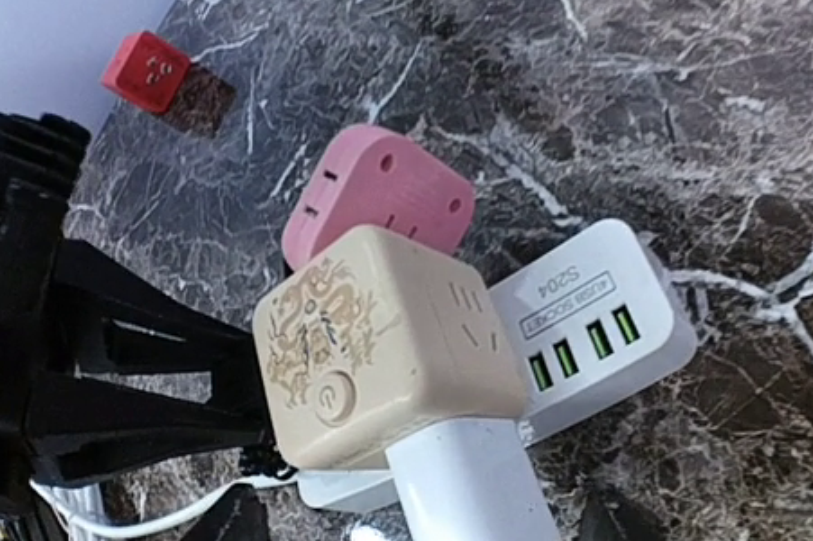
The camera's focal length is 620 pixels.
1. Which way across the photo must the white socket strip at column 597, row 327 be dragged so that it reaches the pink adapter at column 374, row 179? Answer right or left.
left
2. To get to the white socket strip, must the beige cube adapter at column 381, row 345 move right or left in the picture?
right
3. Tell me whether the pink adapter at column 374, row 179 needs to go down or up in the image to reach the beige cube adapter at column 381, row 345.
down
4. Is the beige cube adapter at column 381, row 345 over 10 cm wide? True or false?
False
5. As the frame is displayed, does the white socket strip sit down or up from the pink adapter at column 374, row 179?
down
